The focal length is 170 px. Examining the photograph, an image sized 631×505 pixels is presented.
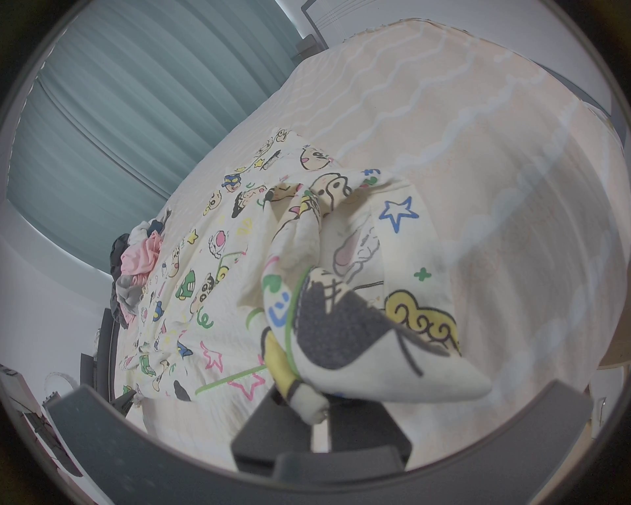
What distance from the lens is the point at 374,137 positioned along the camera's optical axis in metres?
0.152

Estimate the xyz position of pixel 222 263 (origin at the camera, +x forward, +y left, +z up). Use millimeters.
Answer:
(178, 105, -11)

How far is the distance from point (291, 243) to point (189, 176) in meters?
1.242

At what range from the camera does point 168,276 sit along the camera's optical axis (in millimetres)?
277

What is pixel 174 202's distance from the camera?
2.386ft

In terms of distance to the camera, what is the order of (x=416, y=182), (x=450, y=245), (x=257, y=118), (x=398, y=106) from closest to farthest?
1. (x=450, y=245)
2. (x=416, y=182)
3. (x=398, y=106)
4. (x=257, y=118)

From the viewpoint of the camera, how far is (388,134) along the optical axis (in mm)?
143

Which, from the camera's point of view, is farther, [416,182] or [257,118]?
[257,118]

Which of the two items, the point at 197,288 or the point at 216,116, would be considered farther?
the point at 216,116

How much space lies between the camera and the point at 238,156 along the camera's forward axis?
38.3 centimetres

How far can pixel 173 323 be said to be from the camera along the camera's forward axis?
190 millimetres

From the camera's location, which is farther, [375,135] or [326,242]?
[375,135]

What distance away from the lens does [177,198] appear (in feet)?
2.328

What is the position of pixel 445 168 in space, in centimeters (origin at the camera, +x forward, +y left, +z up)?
(9.9, -9.7, 6.3)

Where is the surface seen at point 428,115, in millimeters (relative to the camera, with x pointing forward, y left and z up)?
(121, -113, 138)

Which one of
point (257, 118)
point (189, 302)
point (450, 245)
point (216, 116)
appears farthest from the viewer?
point (216, 116)

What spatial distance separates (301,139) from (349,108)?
86 mm

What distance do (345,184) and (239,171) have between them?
0.273 m

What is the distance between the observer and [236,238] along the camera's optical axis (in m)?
0.187

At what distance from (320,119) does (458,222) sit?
0.844 feet

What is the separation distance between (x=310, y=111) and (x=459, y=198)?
12.34 inches

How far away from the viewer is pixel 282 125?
0.311m

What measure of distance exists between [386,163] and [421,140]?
0.040 metres
